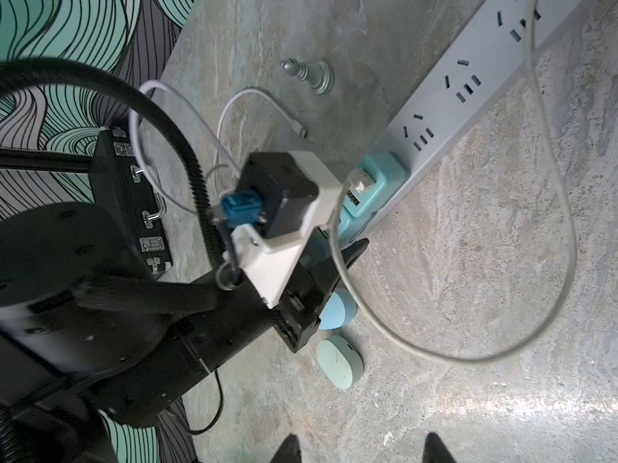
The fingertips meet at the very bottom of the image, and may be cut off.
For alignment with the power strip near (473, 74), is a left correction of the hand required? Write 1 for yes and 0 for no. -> 0
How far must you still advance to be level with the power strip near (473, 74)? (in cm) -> Around 18.6 cm.
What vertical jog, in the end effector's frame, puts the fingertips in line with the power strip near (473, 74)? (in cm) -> 10.7 cm up.
